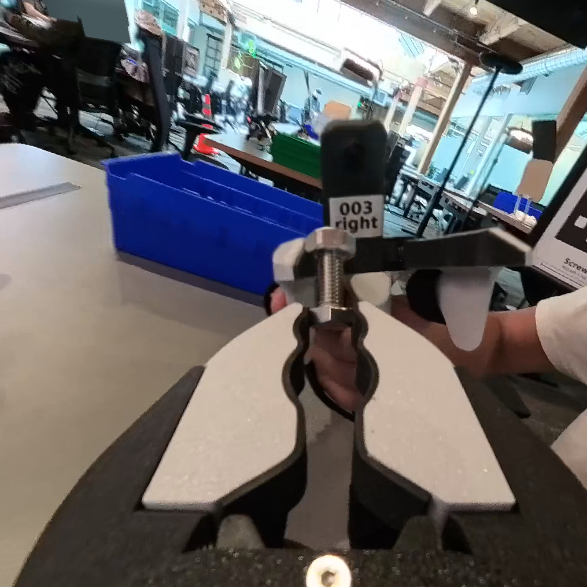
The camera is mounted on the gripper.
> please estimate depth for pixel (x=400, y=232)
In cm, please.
It's about 468.0 cm away.
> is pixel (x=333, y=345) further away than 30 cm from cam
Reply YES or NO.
NO.
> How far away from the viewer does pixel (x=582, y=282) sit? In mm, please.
673 mm.
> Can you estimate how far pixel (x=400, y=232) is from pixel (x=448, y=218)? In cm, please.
Best guess: 62.4 cm.
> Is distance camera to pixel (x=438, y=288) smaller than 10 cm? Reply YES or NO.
NO.
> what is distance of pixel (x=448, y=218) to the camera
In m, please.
Looks like 4.445 m.
